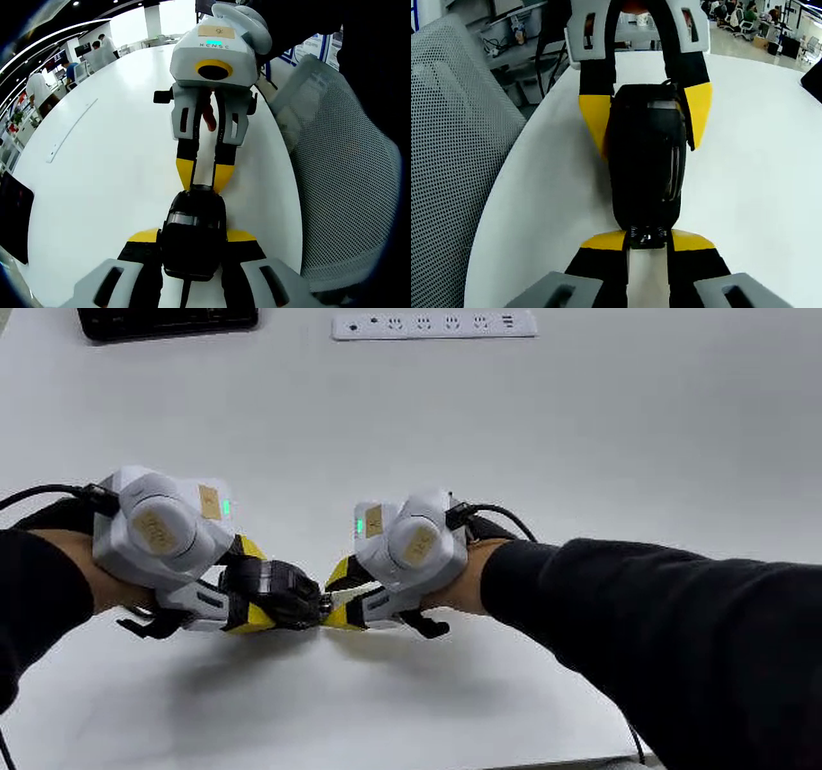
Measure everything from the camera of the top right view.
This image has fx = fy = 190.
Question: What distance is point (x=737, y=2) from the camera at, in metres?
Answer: 2.845 m

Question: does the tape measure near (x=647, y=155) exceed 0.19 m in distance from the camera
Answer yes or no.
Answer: No

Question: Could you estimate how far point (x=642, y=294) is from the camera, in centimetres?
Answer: 10.0 cm

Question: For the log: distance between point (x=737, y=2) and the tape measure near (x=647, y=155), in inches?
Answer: 214.6 in

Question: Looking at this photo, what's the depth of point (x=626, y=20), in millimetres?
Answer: 871 mm

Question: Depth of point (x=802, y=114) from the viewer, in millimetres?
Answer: 205 mm

